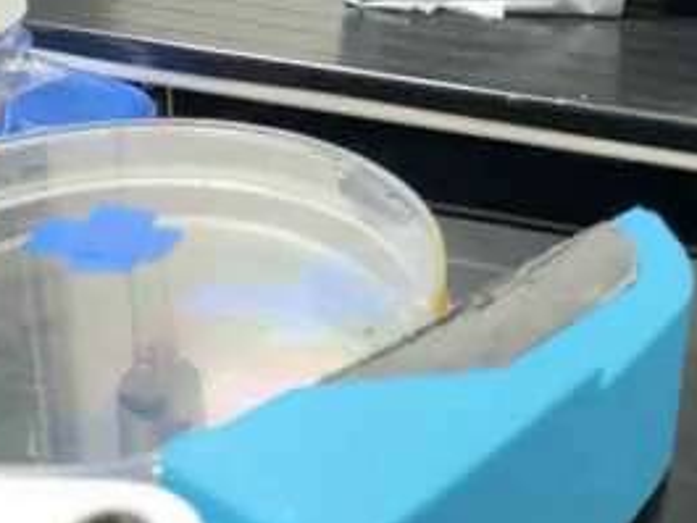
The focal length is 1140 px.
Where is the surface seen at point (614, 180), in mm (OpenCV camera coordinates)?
(69, -21, 292)

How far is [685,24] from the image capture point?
0.336 meters

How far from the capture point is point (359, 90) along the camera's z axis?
11.96 inches

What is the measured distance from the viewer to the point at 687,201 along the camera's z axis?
0.290 meters

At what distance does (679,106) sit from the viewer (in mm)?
282

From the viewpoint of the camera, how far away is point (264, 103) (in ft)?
1.038

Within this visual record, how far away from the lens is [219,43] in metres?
0.318

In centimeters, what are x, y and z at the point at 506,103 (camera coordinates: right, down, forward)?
(4.0, -4.0, 29.0)

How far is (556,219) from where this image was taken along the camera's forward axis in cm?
30.4

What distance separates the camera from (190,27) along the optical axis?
0.330 m

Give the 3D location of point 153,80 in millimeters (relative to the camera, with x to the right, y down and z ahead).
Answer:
(-54, -51, 323)

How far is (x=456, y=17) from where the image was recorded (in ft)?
1.108
